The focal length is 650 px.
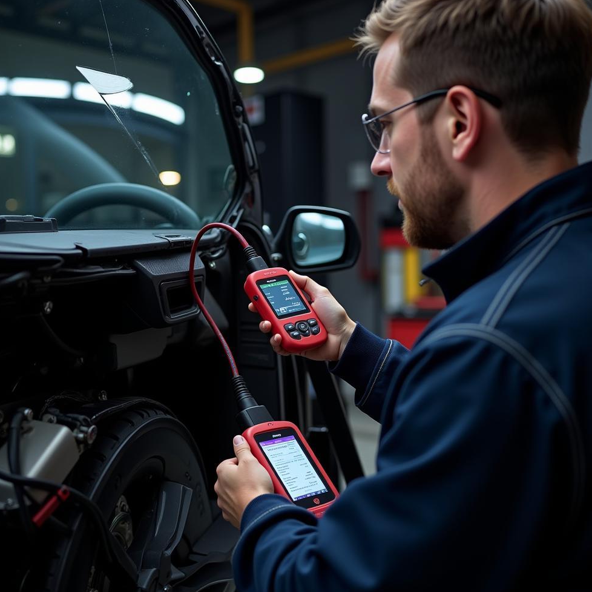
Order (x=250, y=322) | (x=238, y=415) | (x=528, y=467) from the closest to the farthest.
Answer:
(x=528, y=467) < (x=238, y=415) < (x=250, y=322)

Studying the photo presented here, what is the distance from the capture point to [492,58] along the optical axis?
2.70 feet

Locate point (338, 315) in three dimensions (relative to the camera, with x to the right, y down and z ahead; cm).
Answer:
(8, 4, 131)

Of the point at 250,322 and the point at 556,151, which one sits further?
the point at 250,322

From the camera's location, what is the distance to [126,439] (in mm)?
1041

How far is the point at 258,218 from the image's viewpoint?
163cm

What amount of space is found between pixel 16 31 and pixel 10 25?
0.8 inches

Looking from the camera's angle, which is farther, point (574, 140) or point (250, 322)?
point (250, 322)

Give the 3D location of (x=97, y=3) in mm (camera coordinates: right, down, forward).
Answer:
(-398, -586, 1305)

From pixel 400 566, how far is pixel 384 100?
644mm

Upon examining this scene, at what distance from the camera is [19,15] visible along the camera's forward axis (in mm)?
1254

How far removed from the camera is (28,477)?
82cm

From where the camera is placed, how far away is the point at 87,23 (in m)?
1.31

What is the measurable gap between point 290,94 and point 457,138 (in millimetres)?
5105

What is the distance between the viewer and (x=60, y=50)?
131 centimetres

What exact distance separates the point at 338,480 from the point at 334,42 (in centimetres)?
535

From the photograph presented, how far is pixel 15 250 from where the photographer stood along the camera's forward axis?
802 mm

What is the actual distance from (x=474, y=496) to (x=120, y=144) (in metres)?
1.06

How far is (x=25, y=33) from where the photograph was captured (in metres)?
1.25

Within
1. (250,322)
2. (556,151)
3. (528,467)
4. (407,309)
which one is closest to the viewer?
(528,467)

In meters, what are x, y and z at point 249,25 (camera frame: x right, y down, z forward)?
(-0.48, -2.74, 6.58)

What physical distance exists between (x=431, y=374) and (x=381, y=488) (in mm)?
132

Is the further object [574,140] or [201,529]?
[201,529]
